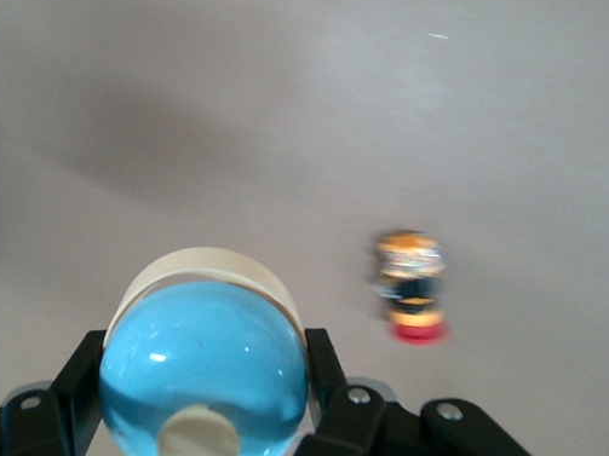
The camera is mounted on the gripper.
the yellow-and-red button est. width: 5 cm
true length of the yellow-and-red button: 8 cm
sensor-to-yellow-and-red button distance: 34 cm
